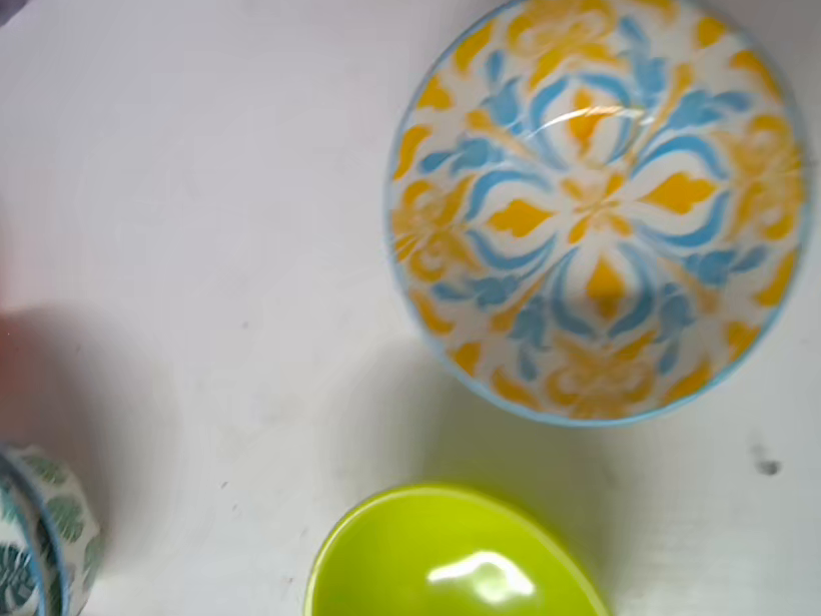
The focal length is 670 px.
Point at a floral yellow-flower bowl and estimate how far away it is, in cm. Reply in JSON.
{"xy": [600, 166], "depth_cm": 23.1}
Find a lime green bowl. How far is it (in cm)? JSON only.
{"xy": [453, 608], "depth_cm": 26.4}
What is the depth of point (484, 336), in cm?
23.0
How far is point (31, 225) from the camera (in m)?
0.360
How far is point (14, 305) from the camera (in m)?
0.370
